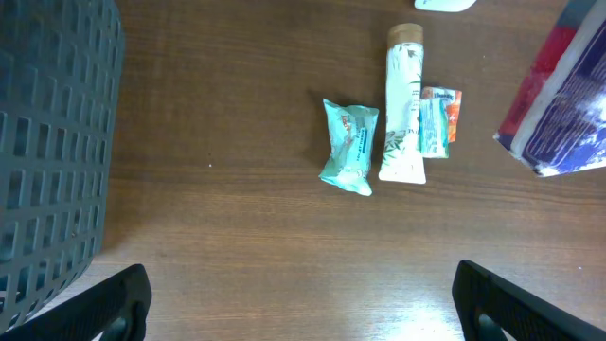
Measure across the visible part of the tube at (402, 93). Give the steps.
Actual size ≈ 21.0 cm
Endpoints: (402, 25), (402, 181)
Size in pixels = 181 - 25 = 156 px
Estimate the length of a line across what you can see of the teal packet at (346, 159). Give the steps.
Actual size ≈ 10.9 cm
Endpoints: (344, 189), (351, 106)
Size in pixels = sqrt((351 - 344)^2 + (189 - 106)^2) = 83 px
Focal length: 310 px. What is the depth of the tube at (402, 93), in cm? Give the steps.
Depth = focal length * actual size / size in pixels = 310 * 21.0 / 156 = 41.7 cm
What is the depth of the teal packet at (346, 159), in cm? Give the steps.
Depth = focal length * actual size / size in pixels = 310 * 10.9 / 83 = 40.7 cm
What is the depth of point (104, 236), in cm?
38.7
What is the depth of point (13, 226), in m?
0.211
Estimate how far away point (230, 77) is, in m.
0.416
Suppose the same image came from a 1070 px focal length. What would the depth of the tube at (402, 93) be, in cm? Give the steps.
Depth = focal length * actual size / size in pixels = 1070 * 21.0 / 156 = 144.0 cm
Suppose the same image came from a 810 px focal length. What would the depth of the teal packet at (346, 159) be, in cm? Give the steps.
Depth = focal length * actual size / size in pixels = 810 * 10.9 / 83 = 106.4 cm
